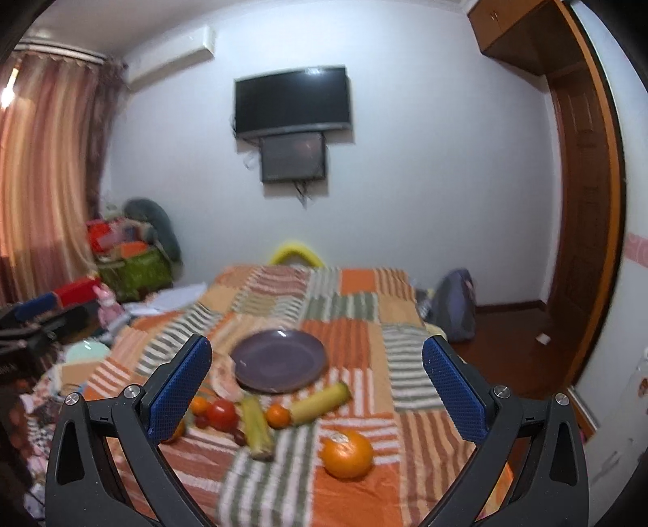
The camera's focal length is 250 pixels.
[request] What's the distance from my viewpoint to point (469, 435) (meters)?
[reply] around 0.062 m
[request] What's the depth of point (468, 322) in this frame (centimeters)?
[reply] around 132.7 cm
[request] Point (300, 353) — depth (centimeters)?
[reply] around 49.0 cm
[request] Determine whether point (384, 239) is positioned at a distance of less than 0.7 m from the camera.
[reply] no
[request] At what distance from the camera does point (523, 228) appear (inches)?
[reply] around 54.9 in
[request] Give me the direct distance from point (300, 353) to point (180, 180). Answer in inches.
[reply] around 64.7 in
